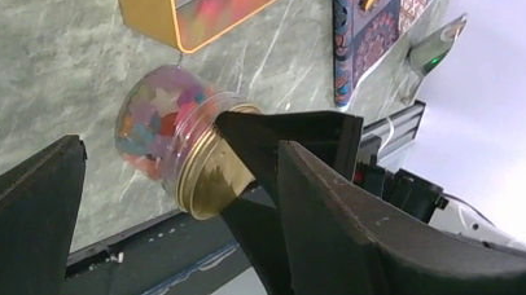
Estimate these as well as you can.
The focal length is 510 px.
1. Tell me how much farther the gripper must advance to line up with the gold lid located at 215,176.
0.086m
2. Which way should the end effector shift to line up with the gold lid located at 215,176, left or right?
right
